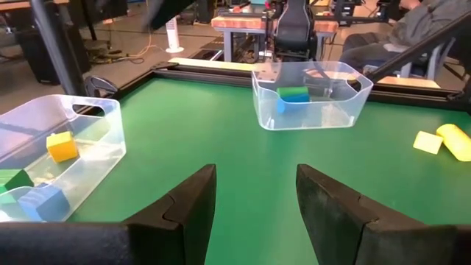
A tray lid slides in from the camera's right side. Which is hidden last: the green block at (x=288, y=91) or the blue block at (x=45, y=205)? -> the blue block
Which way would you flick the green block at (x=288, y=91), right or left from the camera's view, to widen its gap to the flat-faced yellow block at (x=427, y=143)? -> left
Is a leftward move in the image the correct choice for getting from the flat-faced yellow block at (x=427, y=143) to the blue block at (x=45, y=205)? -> yes
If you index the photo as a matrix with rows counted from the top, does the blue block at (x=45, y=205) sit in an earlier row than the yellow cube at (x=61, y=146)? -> no
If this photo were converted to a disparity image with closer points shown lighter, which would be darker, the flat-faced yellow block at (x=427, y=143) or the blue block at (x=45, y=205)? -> the flat-faced yellow block
